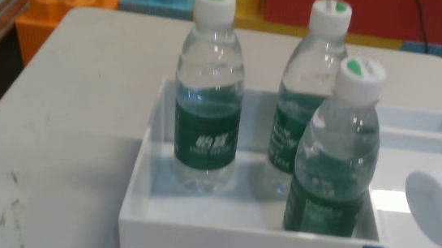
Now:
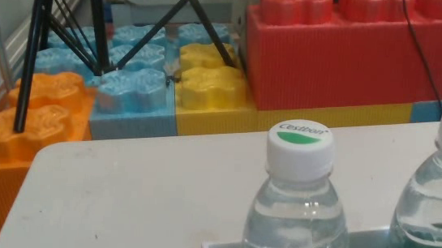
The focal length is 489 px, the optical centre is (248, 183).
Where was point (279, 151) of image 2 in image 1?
[200, 2]
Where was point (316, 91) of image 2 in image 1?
hidden
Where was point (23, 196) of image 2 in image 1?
[52, 38]
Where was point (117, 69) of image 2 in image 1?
out of view
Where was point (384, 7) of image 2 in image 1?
out of view
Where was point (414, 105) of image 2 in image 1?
[403, 43]
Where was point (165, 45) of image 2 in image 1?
out of view
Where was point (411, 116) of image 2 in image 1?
hidden
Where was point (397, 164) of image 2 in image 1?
hidden
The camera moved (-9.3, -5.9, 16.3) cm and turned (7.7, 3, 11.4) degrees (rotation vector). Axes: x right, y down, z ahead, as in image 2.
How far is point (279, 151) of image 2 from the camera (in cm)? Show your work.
Same point in image 1: (200, 2)
Lens distortion: small
Without the rotation = (200, 2) rotated by (-7.7, -3, -11.4) degrees = (149, 87)
Disparity in x = 149 - 279 = -130 px
Pixels from centre = 149 - 248 = -99 px
Depth = (focal length × move right - pixels from centre × move ahead) / disparity = (489 × (-9.3) - (-99) × 16.3) / (-130) = (-4547.7 - (-1613.7)) / (-130) = -2934 / (-130) = 22.6 cm
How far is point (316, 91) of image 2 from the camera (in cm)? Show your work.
Same point in image 1: hidden, so can't triangulate
Estimated depth ≈ 89.5 cm
